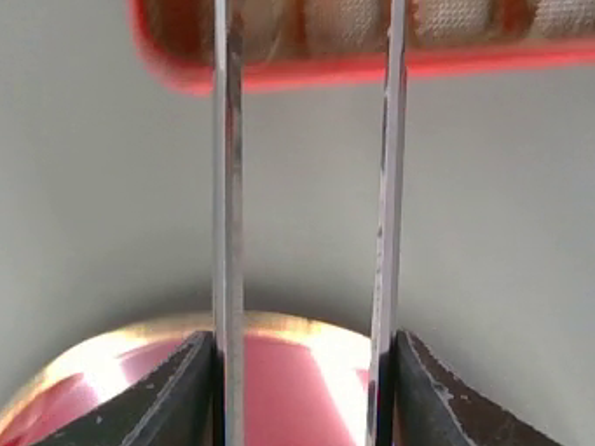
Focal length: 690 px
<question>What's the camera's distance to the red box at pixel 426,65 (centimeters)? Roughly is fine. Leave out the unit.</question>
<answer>22</answer>
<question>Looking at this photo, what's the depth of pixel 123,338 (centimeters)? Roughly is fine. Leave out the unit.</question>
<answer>30</answer>
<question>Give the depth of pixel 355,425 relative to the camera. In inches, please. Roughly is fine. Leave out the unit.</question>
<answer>12</answer>
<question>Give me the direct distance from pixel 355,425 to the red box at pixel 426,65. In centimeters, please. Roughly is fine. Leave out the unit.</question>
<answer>17</answer>
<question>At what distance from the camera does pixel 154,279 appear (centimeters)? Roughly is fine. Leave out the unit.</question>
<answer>31</answer>
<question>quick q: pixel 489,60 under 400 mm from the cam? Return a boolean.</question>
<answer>True</answer>
